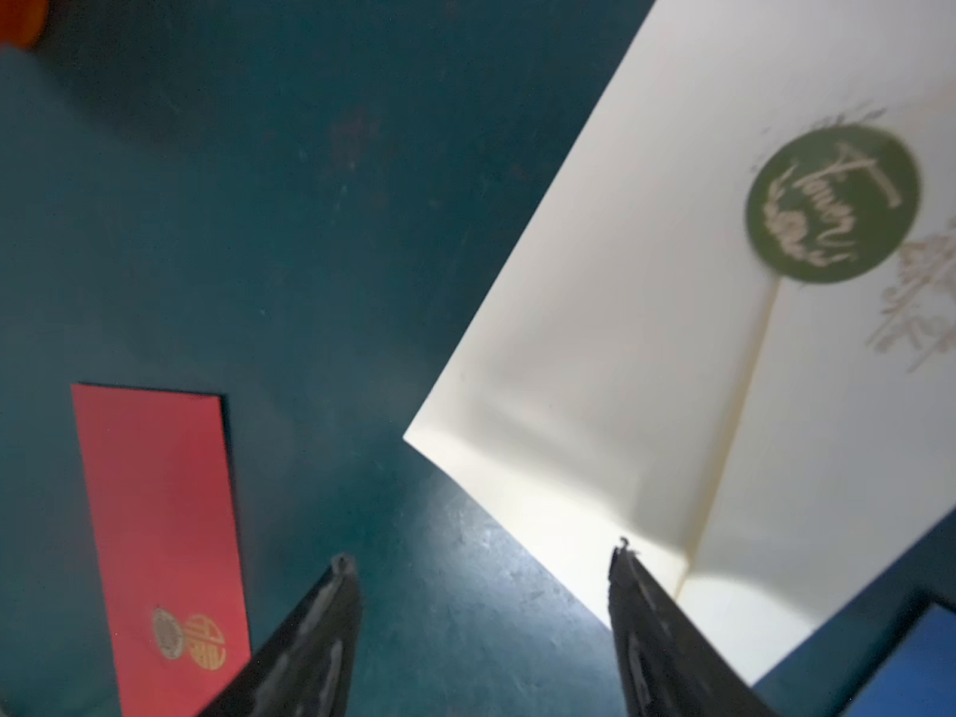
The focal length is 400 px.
Am I to the right of the cream envelope, meaning I should slide left? Answer in JSON.
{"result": false}
Can you tell me the distance from the gripper's fingers to the green sticker (cm)? Answer in JSON.
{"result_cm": 10.9}
How much higher or lower than the tool line is the cream envelope, as seen by the wrist camera (cm)? Answer in JSON. Count up as positive.
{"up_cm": 3.9}
What is the forward (approach-axis) distance from the jaw tips to the cream envelope (cm)? Answer in JSON.
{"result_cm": 2.5}
